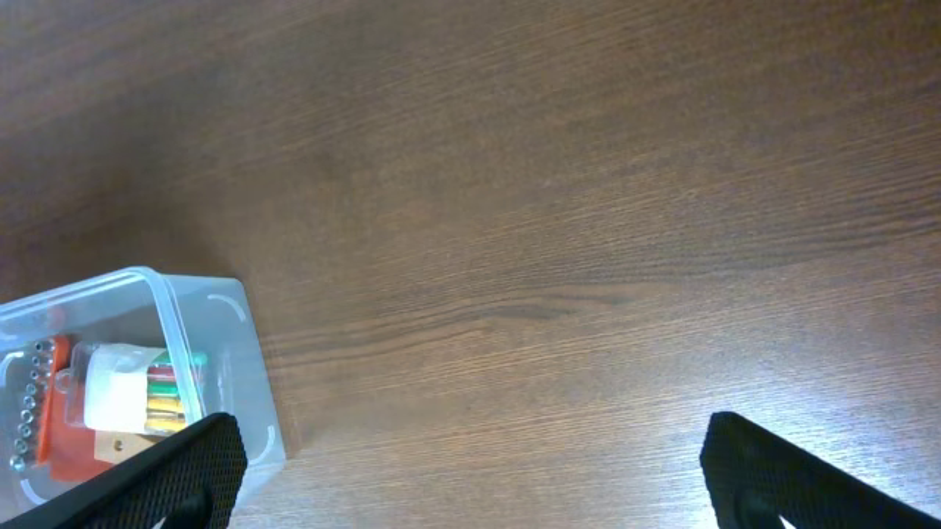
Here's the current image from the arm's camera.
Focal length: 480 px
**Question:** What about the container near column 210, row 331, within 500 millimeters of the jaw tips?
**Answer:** yes

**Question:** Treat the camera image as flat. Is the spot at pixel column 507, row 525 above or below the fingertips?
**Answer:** below

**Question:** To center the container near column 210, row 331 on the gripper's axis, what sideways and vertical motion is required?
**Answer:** left: 181 millimeters / down: 112 millimeters

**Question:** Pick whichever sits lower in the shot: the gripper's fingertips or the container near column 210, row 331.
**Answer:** the gripper's fingertips

